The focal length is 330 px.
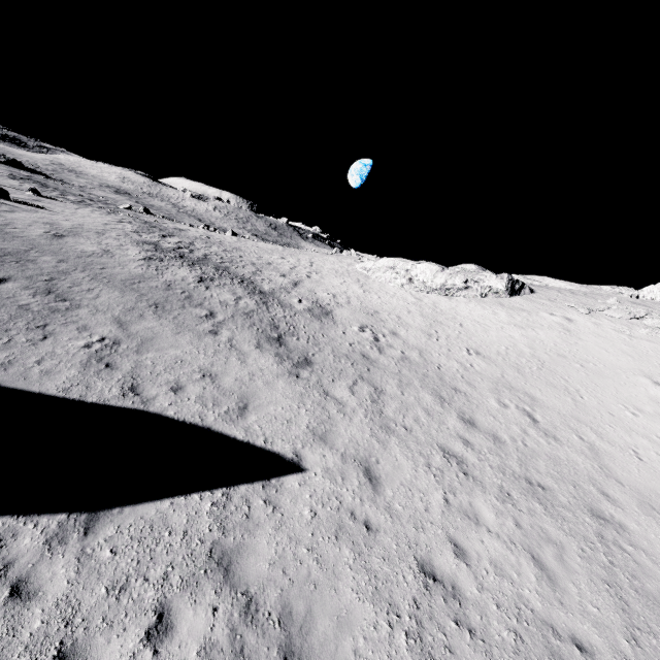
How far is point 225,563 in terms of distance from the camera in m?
5.69

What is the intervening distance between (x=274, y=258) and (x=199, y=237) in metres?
9.18

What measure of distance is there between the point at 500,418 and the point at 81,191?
256 feet

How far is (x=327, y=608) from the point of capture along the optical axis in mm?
5492

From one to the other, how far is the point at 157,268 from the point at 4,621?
16488 mm

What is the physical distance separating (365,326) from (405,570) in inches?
520

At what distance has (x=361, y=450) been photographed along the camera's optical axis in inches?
368

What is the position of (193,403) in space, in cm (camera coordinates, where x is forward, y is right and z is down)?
(918, -380, 205)

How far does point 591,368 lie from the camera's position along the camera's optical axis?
1712cm

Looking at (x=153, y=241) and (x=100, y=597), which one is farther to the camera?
(x=153, y=241)

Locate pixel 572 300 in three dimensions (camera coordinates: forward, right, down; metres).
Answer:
(27.17, 20.00, -2.42)

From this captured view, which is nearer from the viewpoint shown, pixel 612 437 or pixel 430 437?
pixel 430 437

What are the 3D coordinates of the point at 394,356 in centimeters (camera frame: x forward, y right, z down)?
(1575, 308, 126)

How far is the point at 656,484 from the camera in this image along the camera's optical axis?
1055 centimetres

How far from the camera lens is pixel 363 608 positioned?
565 cm

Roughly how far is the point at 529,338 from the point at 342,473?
17.1 m

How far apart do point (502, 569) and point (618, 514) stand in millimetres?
4852

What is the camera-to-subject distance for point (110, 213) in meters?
34.8

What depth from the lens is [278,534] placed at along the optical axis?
6453mm

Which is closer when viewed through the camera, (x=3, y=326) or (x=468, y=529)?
(x=468, y=529)

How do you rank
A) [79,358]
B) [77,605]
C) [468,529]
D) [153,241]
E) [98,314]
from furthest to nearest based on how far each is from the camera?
[153,241] > [98,314] > [79,358] > [468,529] > [77,605]

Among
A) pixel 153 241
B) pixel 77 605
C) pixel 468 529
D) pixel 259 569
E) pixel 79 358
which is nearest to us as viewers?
pixel 77 605

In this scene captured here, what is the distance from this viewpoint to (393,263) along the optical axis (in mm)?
30766
